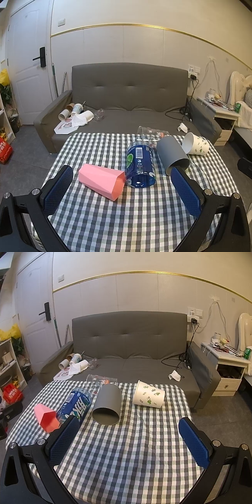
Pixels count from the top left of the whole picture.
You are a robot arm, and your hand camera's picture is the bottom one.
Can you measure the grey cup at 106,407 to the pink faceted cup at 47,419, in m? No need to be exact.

~0.17 m.

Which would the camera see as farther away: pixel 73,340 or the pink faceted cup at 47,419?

Pixel 73,340.

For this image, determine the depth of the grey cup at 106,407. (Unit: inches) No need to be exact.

~10 in.

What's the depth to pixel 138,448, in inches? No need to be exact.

~9 in.

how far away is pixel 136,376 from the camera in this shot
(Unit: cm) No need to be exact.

~86 cm.

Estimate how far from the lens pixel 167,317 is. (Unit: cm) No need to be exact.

~94 cm.

